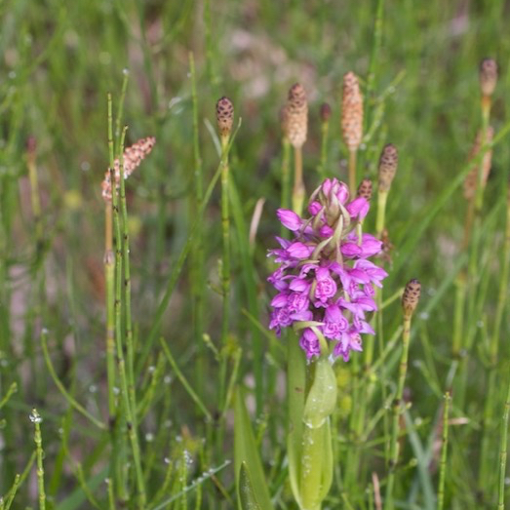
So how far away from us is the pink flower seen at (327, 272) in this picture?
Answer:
45.8 centimetres
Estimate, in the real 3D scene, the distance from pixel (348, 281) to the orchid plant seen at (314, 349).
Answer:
2.5 centimetres
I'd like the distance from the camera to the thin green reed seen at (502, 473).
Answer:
47.0 centimetres
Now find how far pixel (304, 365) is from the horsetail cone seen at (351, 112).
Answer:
10.1 centimetres
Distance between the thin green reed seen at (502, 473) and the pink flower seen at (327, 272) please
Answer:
8.4 centimetres
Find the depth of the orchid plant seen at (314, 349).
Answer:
46.9 centimetres
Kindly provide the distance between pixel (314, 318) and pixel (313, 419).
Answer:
3.4 centimetres
